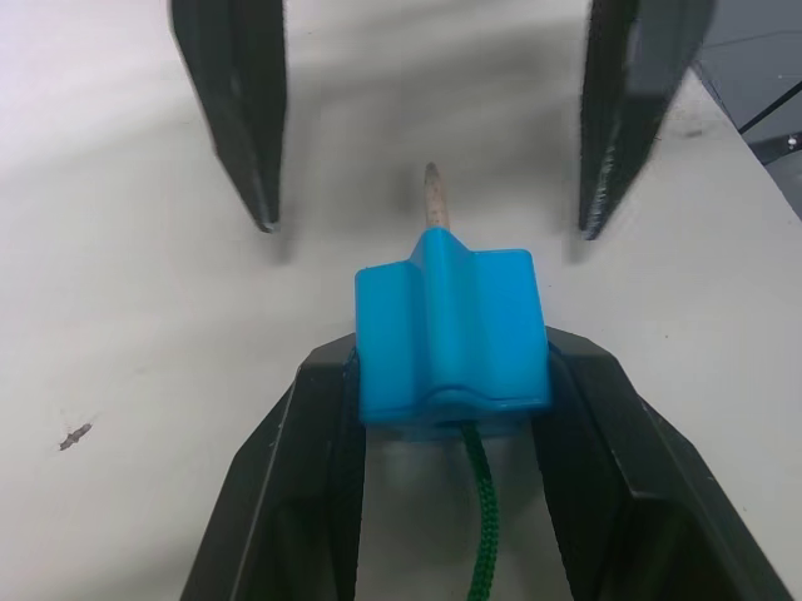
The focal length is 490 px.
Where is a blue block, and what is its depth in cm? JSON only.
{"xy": [453, 347], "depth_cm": 7.3}
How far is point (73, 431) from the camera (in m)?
0.109
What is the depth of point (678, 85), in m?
0.080
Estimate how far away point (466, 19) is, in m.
0.154
